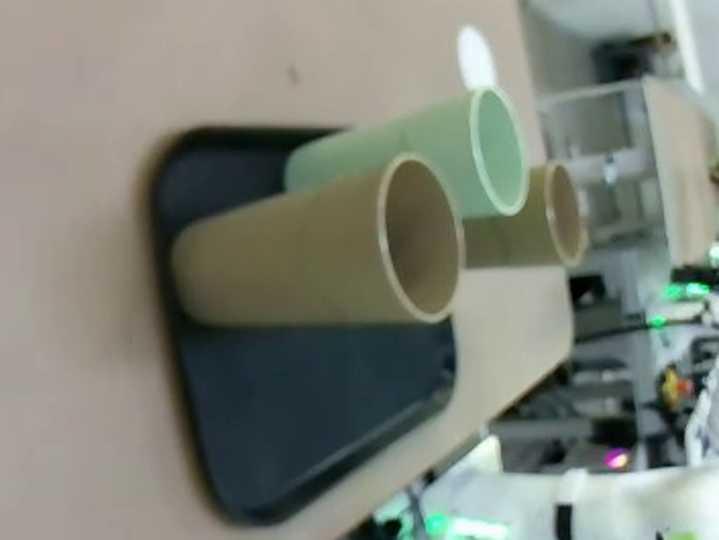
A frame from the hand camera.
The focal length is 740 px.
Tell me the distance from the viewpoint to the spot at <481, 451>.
Approximately 107.1 cm
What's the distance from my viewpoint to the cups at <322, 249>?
Approximately 36.5 cm
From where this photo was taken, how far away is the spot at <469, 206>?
Approximately 47.6 cm
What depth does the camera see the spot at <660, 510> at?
Approximately 80.7 cm
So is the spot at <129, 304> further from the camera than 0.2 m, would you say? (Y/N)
Y
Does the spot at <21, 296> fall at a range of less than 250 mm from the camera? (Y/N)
N
